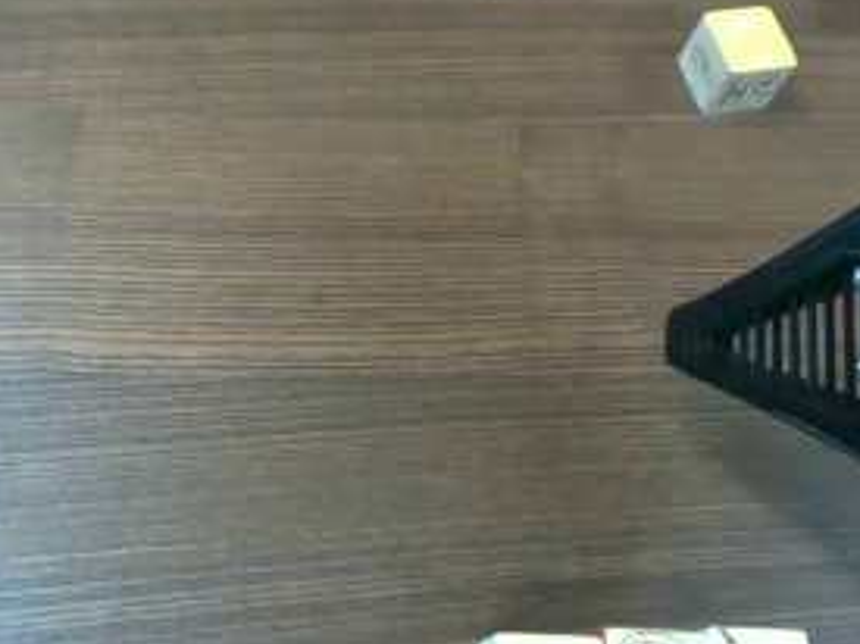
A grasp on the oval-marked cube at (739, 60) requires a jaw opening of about 4.0 cm.
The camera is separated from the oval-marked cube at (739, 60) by 39.0 cm.
